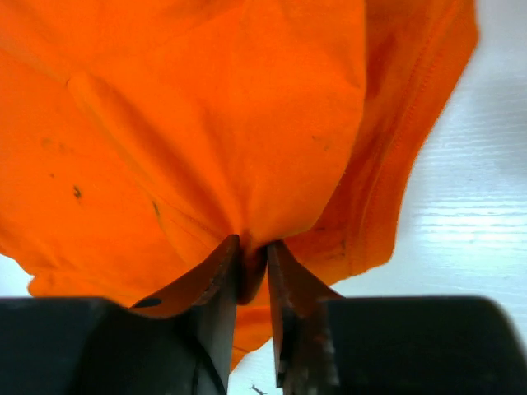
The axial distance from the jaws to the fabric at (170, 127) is 8.9 cm.
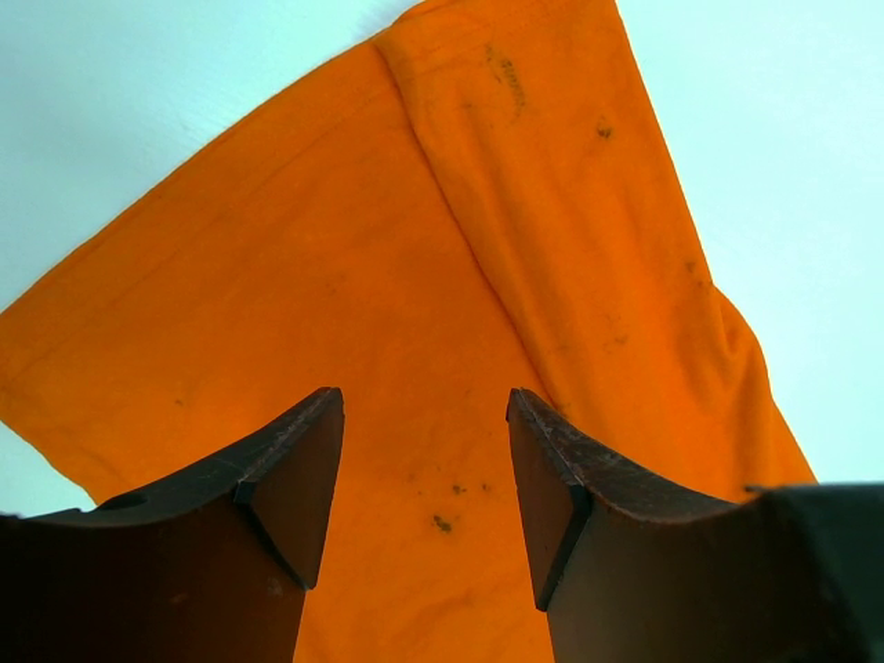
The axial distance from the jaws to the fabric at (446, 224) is 11.1 cm.
